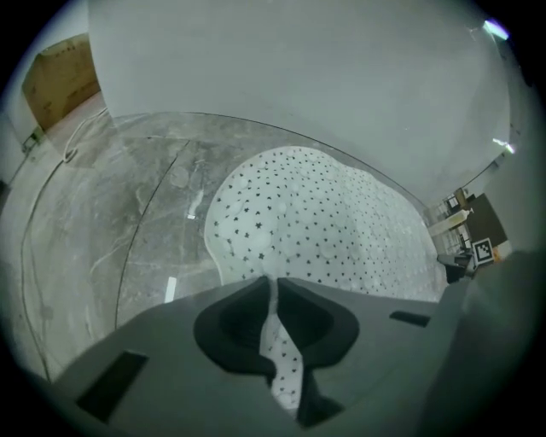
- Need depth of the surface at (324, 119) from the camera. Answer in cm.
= 25.1
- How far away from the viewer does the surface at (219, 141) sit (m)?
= 0.203
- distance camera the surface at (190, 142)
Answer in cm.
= 18.6
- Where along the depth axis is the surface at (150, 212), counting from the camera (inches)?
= 4.9
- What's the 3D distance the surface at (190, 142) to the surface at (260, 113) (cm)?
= 17.1
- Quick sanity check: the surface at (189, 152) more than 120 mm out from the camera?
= yes
